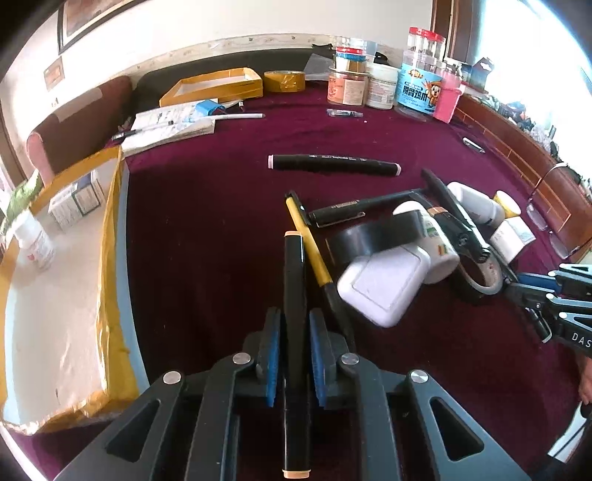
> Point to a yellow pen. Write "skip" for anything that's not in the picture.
306,236
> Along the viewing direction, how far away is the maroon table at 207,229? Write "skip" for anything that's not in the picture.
Along the camera's viewing axis, the maroon table at 207,229 is 171 mm out.
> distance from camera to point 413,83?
Point 413,83 appears at a camera distance of 322 mm.
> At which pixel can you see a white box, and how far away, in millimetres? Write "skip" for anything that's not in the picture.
381,285, 110 mm
